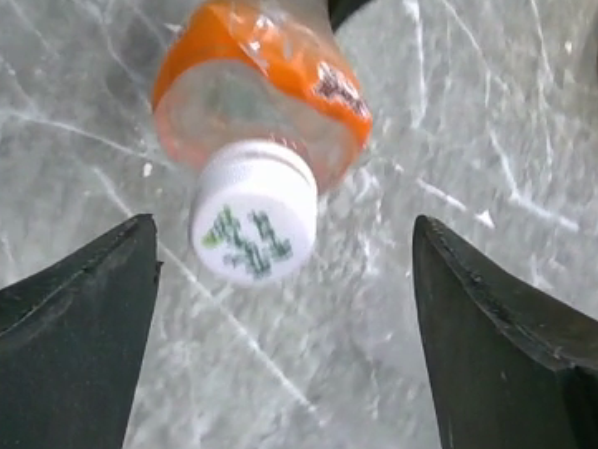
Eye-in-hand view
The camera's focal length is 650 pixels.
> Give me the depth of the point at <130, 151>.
Maybe 393 millimeters.
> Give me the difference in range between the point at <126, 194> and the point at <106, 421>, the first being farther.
Around 277 millimeters deeper.
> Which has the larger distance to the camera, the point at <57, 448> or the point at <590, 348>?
The point at <57, 448> lies farther out.
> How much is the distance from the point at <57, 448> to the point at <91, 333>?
About 19 millimeters.
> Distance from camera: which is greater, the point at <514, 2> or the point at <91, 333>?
The point at <514, 2> sits farther back.
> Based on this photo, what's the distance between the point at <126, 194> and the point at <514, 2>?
Somewhere around 357 millimeters.
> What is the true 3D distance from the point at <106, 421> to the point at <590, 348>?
About 83 millimeters, straight-line.
